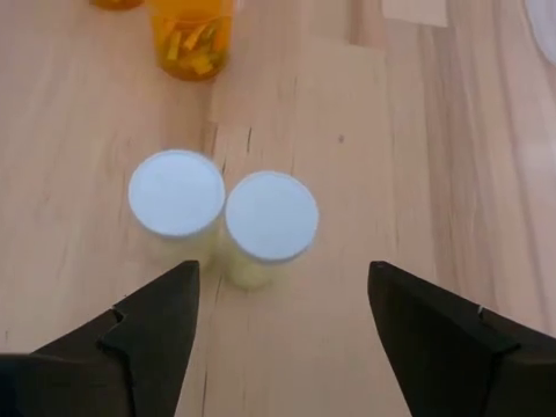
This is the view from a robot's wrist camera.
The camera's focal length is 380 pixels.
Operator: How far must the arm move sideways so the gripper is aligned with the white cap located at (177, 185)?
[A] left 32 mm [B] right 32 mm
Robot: A
